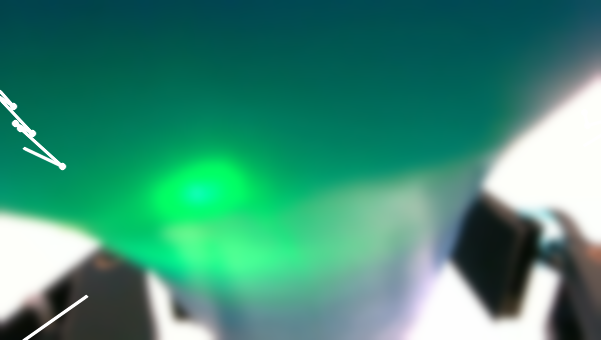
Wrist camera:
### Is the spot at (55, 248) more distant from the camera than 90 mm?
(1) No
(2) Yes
2

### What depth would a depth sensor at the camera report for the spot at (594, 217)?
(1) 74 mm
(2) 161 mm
2

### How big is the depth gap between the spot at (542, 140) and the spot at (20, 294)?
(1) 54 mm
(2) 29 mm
2

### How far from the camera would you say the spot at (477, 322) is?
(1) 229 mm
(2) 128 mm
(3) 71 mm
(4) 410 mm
2

